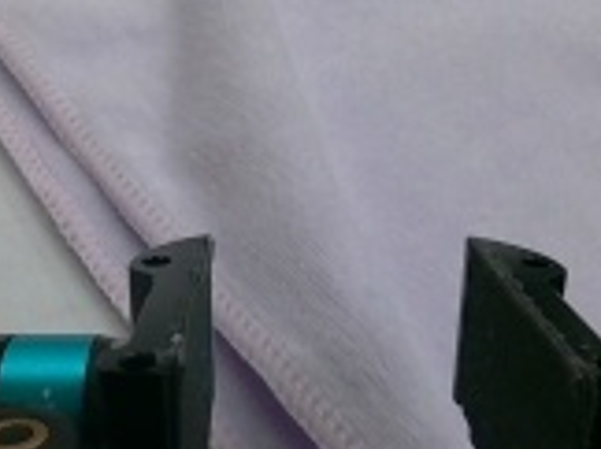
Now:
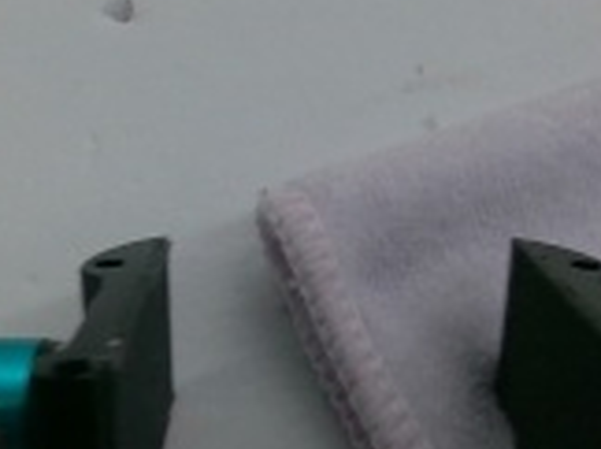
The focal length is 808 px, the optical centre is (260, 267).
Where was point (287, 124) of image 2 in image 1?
out of view
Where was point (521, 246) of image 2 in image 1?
on the gripper
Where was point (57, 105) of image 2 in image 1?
out of view
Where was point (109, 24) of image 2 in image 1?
out of view
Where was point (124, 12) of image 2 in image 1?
out of view
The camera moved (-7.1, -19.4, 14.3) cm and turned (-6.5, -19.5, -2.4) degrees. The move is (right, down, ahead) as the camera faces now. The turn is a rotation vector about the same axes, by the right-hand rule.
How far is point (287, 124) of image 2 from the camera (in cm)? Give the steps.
Same point in image 1: out of view, so can't triangulate
Estimated depth ≈ 13.5 cm
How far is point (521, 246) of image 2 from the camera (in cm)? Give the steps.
Same point in image 1: it moves with the camera, so can't triangulate
Estimated depth ≈ 9.1 cm
